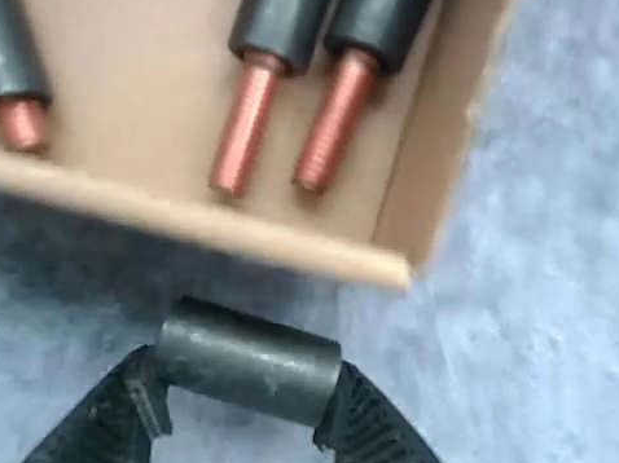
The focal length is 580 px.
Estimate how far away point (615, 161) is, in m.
0.13
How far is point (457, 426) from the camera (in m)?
0.14
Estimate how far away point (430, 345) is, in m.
0.14
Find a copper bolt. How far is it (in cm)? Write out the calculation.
Pixel: (358, 70)
Edge pixels: (308, 189), (365, 52)
Span in the image = √((365 - 308)² + (189 - 52)²) = 148 px
True span ≈ 3.1 cm
Depth = focal length · true span / span in the image = 580 · 3.1 / 148 = 12.1 cm
